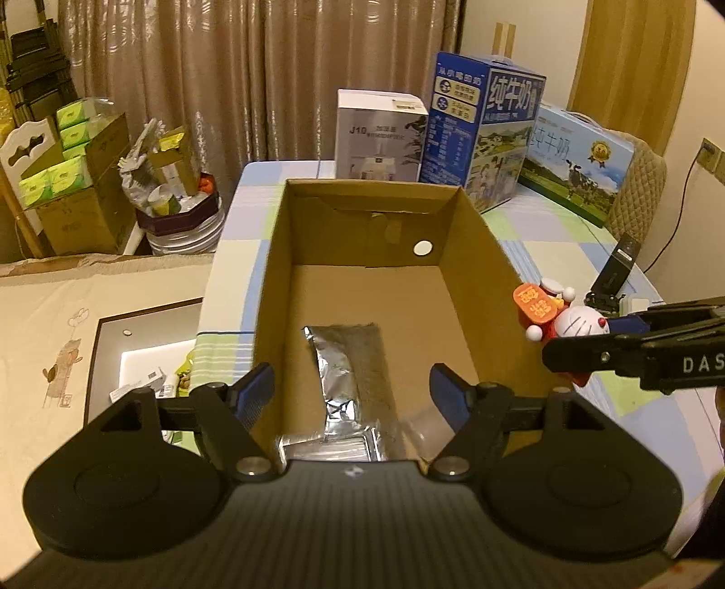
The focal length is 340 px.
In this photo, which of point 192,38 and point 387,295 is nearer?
point 387,295

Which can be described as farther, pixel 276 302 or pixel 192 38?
pixel 192 38

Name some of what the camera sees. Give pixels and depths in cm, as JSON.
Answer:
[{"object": "bin", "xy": [177, 219], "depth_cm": 94.1}, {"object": "white humidifier carton", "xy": [381, 136], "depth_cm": 47.1}, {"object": "figurine", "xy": [571, 322], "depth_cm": 16.0}, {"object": "blue milk carton", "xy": [485, 132], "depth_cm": 43.8}, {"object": "open cardboard box", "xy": [476, 254], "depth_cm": 35.0}, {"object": "flat milk case", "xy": [580, 159], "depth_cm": 57.4}]

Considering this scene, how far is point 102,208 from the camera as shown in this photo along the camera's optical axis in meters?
0.788

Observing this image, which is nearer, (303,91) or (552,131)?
(552,131)

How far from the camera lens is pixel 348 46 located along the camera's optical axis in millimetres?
1213

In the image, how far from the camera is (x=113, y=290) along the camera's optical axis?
75.0 cm

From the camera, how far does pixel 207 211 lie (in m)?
1.020

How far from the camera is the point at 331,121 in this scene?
142.6 cm

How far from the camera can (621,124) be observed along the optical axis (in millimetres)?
649

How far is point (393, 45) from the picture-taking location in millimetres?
1164

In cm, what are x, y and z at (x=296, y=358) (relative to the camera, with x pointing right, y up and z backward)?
(-6.0, -7.4, -34.1)

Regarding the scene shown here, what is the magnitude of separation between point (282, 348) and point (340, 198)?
182 millimetres

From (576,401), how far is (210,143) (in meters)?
1.710

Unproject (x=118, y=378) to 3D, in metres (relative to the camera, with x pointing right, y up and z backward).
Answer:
(-0.487, -0.190, -0.553)

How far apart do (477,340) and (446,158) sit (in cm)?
29.4

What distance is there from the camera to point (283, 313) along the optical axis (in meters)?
0.339

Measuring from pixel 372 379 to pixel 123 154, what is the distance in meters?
1.192
